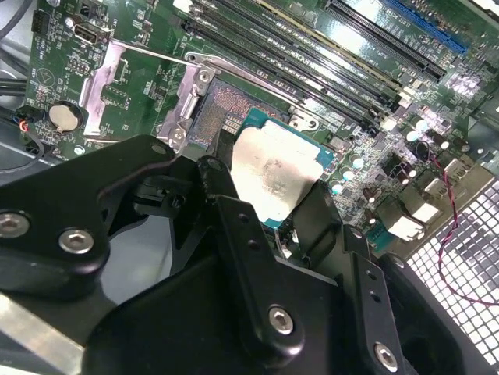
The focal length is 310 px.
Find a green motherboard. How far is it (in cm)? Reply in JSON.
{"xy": [383, 81], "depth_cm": 20.5}
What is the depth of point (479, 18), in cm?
13.0
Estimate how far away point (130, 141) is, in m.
0.10
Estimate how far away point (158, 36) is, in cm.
19.6
